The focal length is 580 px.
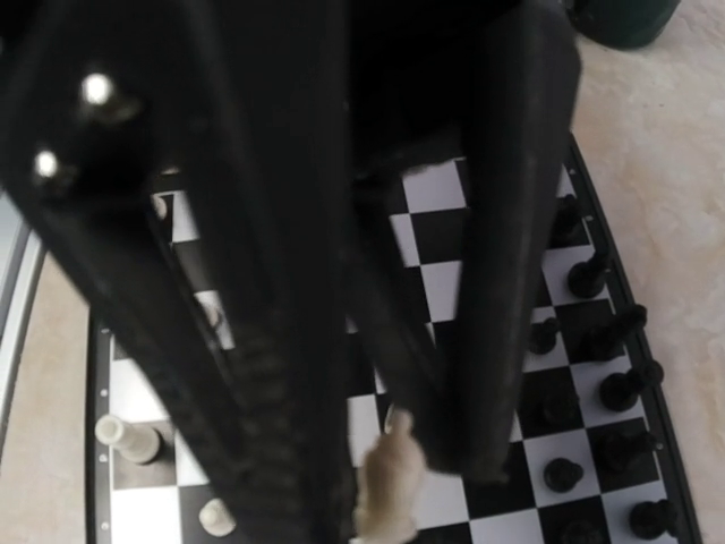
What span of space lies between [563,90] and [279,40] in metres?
0.059

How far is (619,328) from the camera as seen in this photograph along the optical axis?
0.813 ft

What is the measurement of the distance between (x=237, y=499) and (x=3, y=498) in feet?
0.845

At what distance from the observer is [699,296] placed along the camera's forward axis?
304 mm

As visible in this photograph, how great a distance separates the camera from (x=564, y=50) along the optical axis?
0.090 metres

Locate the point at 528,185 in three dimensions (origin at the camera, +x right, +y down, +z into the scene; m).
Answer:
(0.026, -0.013, 0.087)

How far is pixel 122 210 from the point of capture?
0.081 metres

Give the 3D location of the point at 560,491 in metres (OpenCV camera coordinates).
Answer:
(0.091, 0.098, 0.241)

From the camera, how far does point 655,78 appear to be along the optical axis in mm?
378

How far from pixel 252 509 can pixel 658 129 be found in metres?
0.379

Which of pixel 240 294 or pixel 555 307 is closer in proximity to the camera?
pixel 240 294

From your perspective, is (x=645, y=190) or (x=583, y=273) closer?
(x=583, y=273)

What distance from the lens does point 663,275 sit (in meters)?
0.310

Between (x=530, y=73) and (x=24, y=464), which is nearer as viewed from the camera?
(x=530, y=73)

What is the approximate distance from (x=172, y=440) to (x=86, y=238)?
0.667ft

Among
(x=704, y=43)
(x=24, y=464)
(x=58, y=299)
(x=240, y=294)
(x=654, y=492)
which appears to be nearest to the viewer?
(x=240, y=294)

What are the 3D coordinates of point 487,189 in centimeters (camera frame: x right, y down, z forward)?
(2.0, -1.3, 8.9)

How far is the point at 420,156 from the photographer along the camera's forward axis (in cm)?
10.5

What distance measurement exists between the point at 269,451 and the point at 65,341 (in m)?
0.270

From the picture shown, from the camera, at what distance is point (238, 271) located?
0.057 meters

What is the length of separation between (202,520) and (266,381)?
0.208 meters

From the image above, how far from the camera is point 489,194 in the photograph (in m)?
0.089

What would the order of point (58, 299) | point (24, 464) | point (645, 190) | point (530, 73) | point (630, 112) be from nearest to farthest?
point (530, 73)
point (24, 464)
point (58, 299)
point (645, 190)
point (630, 112)
